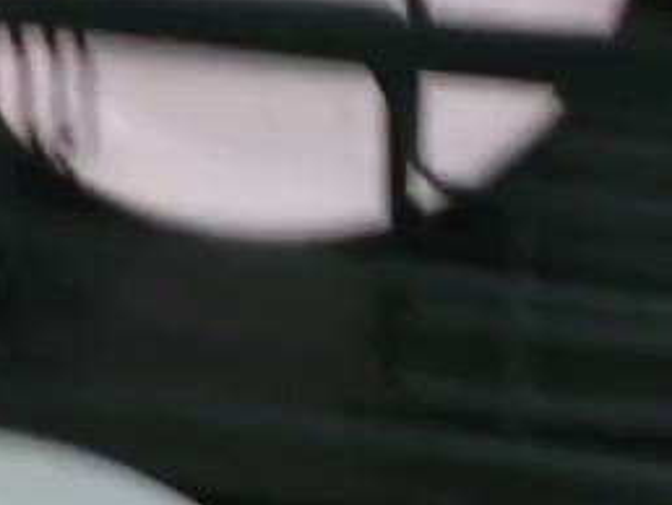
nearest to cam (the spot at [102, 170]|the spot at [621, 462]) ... The spot at [621, 462]
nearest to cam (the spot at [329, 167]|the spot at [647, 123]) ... The spot at [329, 167]
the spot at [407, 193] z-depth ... 0.39 meters
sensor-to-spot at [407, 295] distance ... 0.41 meters
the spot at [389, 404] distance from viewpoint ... 0.37 meters
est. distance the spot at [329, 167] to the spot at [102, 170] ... 0.06 meters
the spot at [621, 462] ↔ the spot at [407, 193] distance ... 0.08 meters
